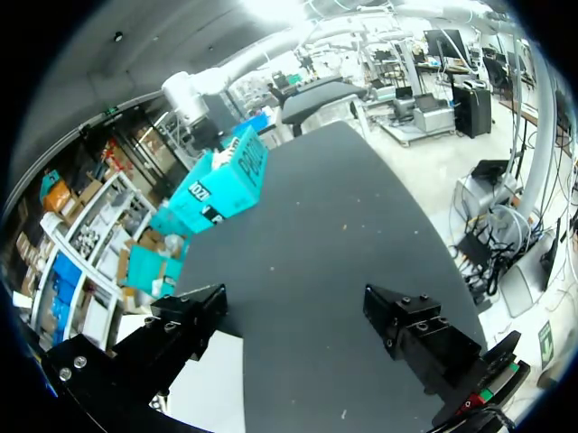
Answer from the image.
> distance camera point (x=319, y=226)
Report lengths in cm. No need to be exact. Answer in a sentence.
Point (x=319, y=226) lies at roughly 39 cm from the camera.
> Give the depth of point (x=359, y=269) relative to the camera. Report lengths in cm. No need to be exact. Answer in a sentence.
In this image, the depth of point (x=359, y=269) is roughly 29 cm.
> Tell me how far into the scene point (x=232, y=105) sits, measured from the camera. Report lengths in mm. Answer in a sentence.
The distance from the camera to point (x=232, y=105) is 1665 mm.
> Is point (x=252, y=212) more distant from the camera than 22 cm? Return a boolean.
True
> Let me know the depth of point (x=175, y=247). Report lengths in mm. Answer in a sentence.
The range from the camera to point (x=175, y=247) is 1790 mm.
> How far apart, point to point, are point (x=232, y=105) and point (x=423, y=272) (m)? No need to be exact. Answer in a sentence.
Between point (x=232, y=105) and point (x=423, y=272), the distance is 2.11 m.
